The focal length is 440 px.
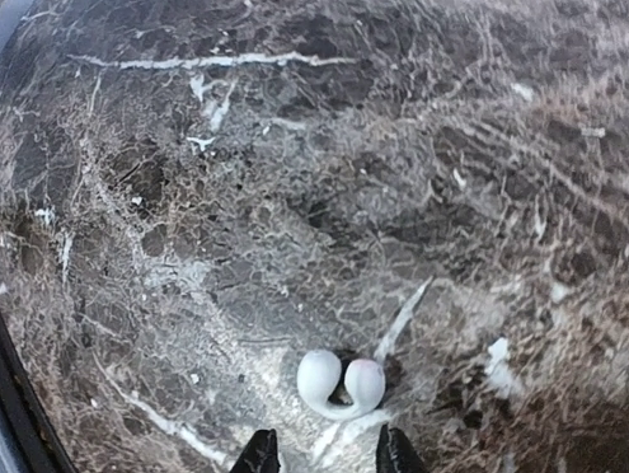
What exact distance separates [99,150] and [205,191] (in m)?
0.101

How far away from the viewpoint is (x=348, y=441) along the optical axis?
13.2cm

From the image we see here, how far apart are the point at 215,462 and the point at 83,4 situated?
0.401m

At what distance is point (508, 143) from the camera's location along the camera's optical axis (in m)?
0.134

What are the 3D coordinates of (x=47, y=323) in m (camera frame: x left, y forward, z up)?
(0.158, 0.222, -0.052)

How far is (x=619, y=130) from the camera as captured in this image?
11.7cm

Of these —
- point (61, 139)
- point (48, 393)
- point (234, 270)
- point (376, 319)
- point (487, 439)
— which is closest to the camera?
point (487, 439)

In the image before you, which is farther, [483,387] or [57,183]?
[57,183]

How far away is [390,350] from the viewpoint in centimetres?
13.4

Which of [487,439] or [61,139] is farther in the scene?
[61,139]

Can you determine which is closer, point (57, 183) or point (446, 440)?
point (446, 440)

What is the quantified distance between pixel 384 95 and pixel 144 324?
0.142 meters

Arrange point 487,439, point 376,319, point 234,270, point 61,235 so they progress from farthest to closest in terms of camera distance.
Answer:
point 61,235 → point 234,270 → point 376,319 → point 487,439

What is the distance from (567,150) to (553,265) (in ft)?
0.126

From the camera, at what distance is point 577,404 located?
104 millimetres

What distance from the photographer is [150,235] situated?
0.197 meters

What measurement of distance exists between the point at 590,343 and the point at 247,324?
0.389ft

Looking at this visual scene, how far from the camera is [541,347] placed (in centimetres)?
11.4

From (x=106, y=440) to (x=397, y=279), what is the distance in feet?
0.520

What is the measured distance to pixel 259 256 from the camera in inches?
6.52

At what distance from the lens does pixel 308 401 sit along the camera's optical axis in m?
0.136

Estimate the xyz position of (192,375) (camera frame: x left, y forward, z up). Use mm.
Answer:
(49, 166, -56)

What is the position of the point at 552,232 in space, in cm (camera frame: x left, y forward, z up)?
(-7.3, 12.1, 0.1)
